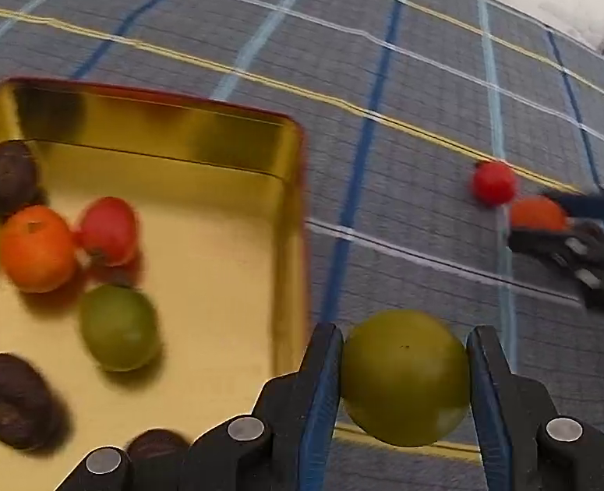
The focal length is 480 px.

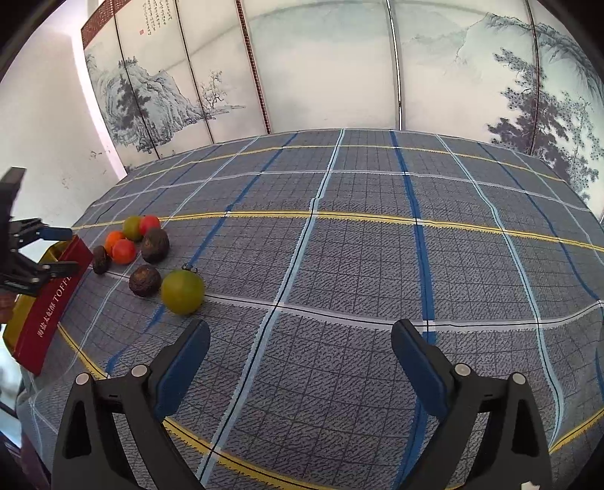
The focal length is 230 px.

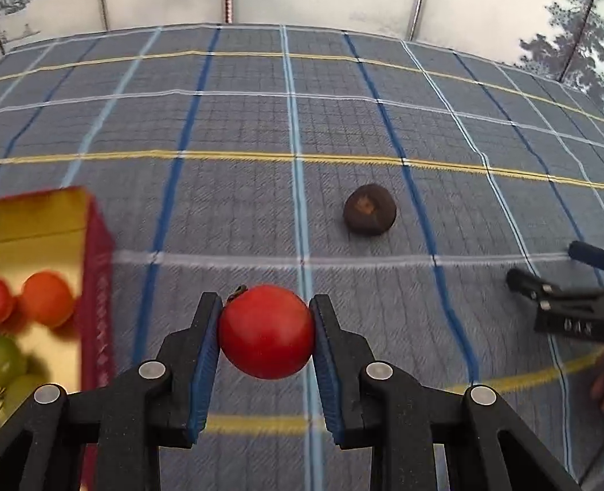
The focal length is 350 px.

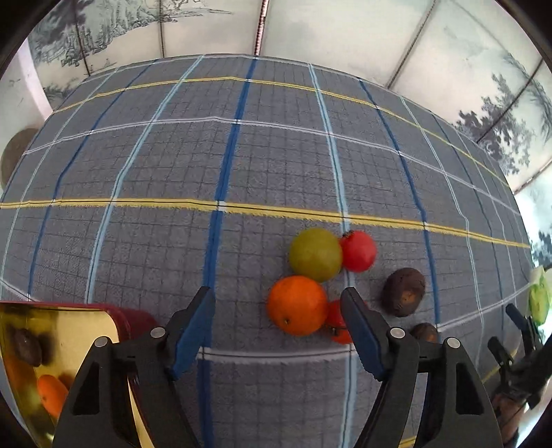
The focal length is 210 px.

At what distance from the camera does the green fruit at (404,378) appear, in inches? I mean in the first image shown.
4.0 inches
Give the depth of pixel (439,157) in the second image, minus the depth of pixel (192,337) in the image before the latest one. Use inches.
8.5 inches
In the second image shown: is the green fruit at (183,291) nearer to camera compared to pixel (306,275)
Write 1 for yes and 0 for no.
1
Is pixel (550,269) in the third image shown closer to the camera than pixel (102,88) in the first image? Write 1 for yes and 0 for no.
0
